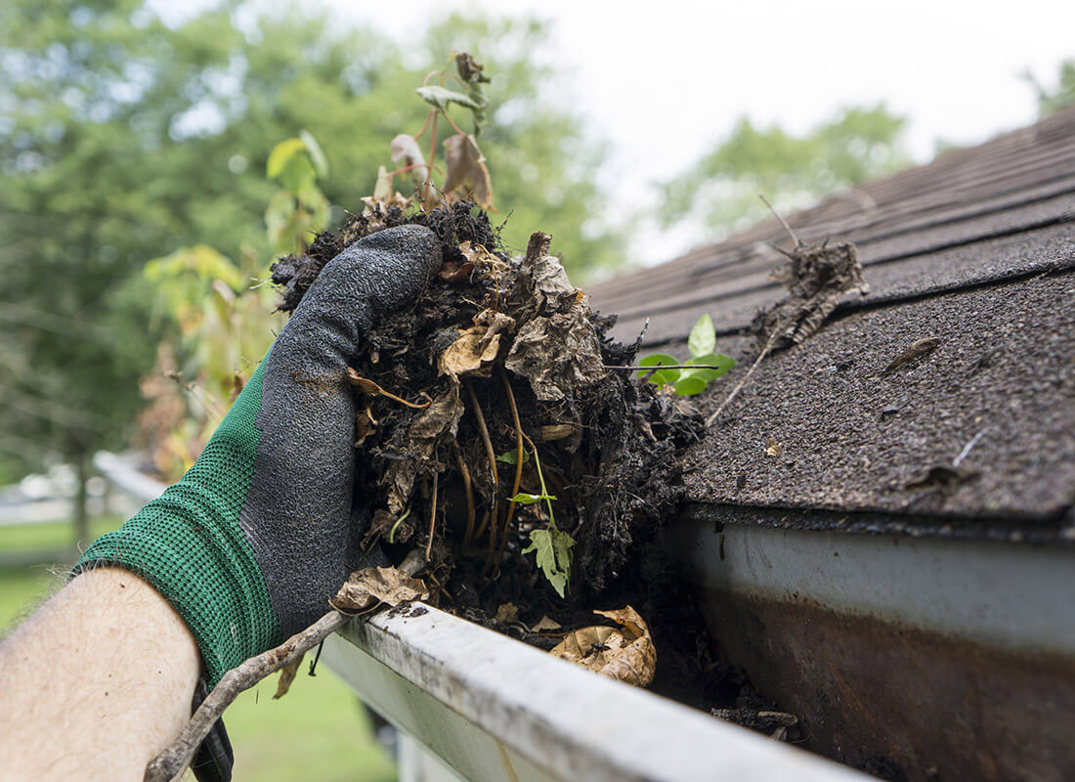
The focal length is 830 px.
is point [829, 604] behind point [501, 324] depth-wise No.
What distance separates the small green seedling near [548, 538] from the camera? Approximately 308 millimetres.
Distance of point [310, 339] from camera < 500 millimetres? Yes.
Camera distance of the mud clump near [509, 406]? Approximately 316 millimetres.
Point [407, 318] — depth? Approximately 325 millimetres.
